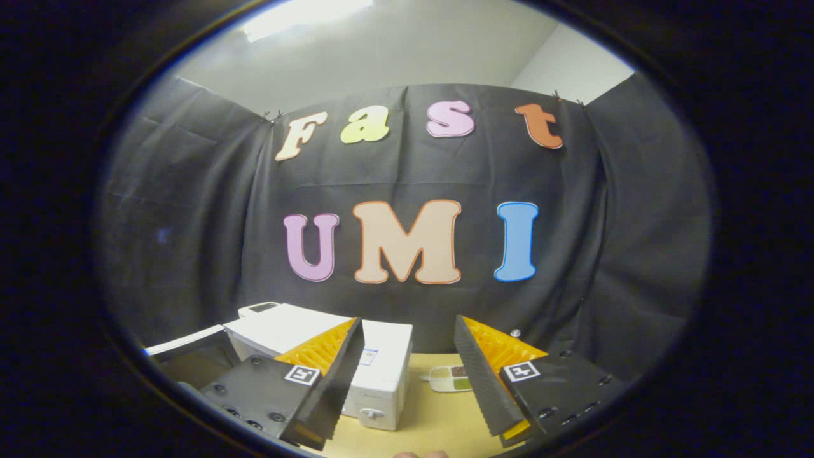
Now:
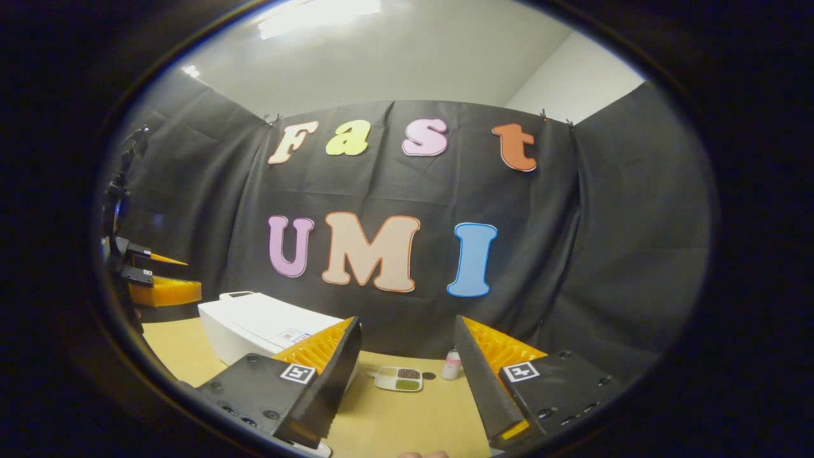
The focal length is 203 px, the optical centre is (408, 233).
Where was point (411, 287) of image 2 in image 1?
[456, 277]
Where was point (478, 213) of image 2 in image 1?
[517, 192]
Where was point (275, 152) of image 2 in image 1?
[281, 148]
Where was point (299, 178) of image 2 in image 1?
[314, 171]
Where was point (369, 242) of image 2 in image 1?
[406, 231]
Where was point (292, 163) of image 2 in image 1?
[303, 156]
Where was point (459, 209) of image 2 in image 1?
[498, 189]
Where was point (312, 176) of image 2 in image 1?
[329, 168]
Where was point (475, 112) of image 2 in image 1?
[494, 93]
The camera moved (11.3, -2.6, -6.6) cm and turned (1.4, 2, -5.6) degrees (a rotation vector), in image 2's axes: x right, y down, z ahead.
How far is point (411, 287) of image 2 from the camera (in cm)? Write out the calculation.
Match in image 1: (456, 277)
Lens distortion: too large to triangulate
Estimated depth: about 70.9 cm
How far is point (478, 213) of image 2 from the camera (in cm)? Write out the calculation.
Match in image 1: (517, 192)
Lens distortion: too large to triangulate
Estimated depth: about 69.1 cm
